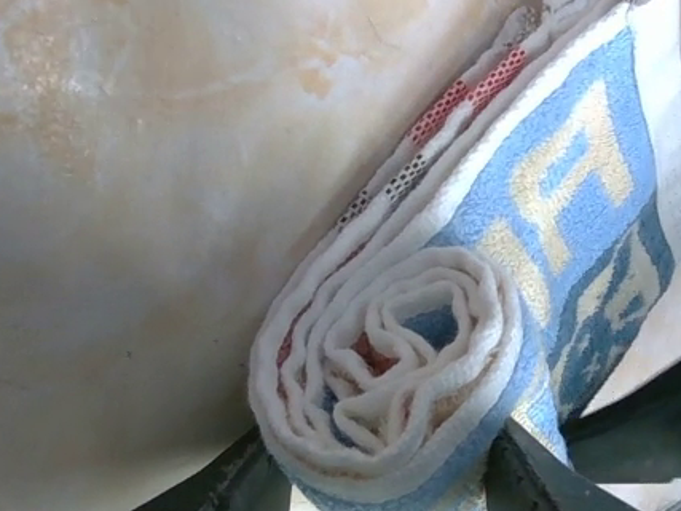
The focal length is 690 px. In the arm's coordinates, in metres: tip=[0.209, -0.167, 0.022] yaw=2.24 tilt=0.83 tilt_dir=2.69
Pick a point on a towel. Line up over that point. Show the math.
Towel: at (453, 321)
Where the gripper would land: (383, 431)
Gap right in the image: about 0.010 m
Gap up in the image: about 0.027 m
Image right, in the arm's axes = (cos(yaw), sin(yaw)) = (cos(2.24), sin(2.24)) = (-0.620, 0.784)
Image up, in the arm's axes = (-sin(yaw), cos(yaw)) = (-0.784, -0.620)
Move = gap right * image right + gap up * image up = 0.010 * (-0.620, 0.784) + 0.027 * (-0.784, -0.620) = (-0.027, -0.009) m
Goal = tip + move = (0.209, -0.167) + (-0.027, -0.009) = (0.182, -0.176) m
Distance to move = sqrt((-0.027)^2 + (-0.009)^2) = 0.028 m
Lined up before moving (within 0.02 m)? 0.028 >= 0.02, so no
